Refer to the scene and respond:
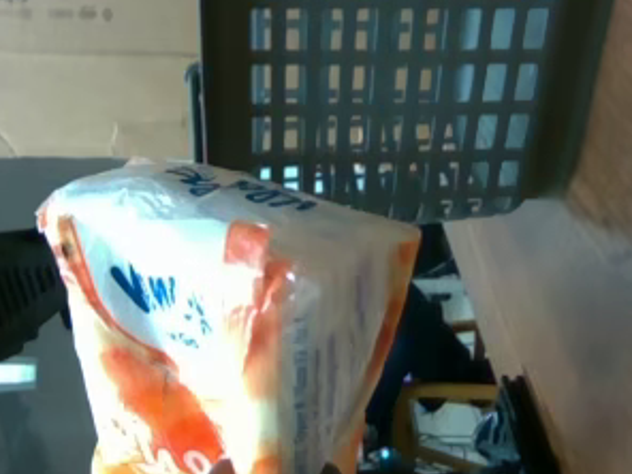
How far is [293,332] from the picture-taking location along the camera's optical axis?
7.8cm

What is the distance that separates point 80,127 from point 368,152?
2.837 ft

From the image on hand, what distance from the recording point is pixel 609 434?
466 mm

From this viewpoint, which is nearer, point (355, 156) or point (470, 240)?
point (355, 156)

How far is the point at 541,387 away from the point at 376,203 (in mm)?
215

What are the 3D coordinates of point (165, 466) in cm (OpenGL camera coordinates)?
(-2.5, -3.8, -11.3)

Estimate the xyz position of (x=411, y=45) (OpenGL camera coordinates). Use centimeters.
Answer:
(6.2, 12.6, -46.4)

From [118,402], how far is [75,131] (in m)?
1.200

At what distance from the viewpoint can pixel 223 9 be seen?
0.440 metres

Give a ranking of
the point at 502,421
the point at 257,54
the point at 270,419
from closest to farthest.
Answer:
the point at 270,419, the point at 257,54, the point at 502,421

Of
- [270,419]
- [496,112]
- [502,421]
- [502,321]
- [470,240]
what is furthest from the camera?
[470,240]

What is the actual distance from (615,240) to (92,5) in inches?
37.20

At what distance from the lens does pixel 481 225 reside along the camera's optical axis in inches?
29.90

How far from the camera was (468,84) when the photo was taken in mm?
484

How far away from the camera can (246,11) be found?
0.441 meters

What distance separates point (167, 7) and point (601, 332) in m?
0.896

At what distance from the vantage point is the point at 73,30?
3.733 ft

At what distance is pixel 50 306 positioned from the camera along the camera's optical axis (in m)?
0.344

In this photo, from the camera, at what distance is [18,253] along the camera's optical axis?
337mm

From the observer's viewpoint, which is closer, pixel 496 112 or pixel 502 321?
pixel 496 112

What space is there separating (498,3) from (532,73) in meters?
0.057

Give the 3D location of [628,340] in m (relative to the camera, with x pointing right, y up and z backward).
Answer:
(0.195, -0.065, -0.443)
